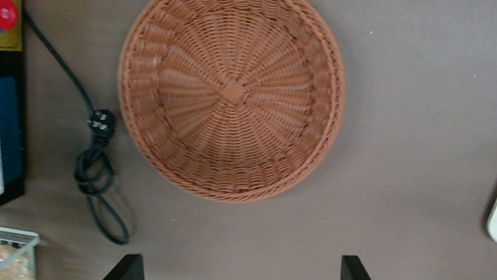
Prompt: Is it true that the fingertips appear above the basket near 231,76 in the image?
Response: no

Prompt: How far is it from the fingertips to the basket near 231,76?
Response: 339mm

